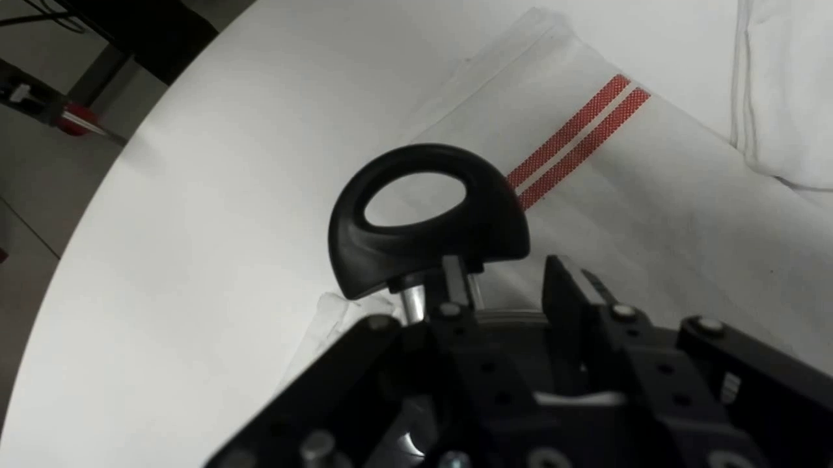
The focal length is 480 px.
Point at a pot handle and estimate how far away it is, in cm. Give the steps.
Pixel: (429, 251)
Opposite edges: (328, 233), (515, 194)
Size in the image = sqrt((515 - 328)**2 + (233 - 194)**2) = 191 px
Physical size ~ 7.9 cm
Depth = focal length * physical size / size in the image = 480 * 7.9 / 191 = 19.9 cm
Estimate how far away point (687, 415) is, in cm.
8.5
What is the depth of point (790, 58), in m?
0.279
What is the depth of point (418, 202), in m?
0.312
